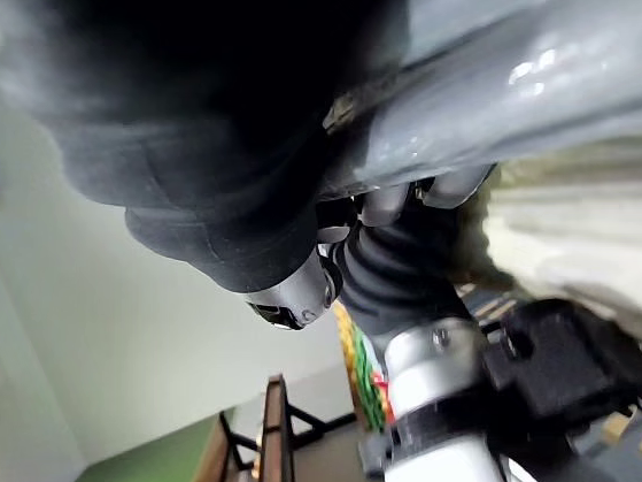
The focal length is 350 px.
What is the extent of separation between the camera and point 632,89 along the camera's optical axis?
0.045 m

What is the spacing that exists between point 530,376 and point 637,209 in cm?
9.5

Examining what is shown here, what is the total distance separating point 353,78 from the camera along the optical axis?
67 mm

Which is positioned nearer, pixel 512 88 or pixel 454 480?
pixel 512 88

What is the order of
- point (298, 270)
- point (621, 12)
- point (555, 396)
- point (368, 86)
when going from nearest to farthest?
point (621, 12)
point (368, 86)
point (298, 270)
point (555, 396)

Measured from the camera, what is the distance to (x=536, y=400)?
0.162 meters

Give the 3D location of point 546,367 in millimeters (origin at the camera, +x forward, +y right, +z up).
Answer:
(162, 106, -60)

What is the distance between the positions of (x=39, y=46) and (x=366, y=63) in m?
0.049

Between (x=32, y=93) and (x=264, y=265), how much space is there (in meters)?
0.048

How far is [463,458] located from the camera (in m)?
0.170

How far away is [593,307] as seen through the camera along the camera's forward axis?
0.184 metres

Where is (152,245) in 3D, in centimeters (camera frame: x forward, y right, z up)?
(7.4, -3.6, -0.1)

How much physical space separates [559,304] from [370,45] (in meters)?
0.170

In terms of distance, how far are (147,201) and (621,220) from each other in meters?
0.211

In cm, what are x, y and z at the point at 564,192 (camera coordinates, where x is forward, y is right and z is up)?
(18.7, 12.9, 2.5)

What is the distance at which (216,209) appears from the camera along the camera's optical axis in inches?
2.52

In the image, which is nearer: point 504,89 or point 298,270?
point 504,89

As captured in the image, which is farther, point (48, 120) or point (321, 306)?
point (321, 306)

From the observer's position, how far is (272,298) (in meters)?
0.094

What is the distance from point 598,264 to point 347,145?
176 mm

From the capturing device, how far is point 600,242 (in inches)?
7.06

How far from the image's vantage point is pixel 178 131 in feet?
0.175

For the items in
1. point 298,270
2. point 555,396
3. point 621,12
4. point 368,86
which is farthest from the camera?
point 555,396
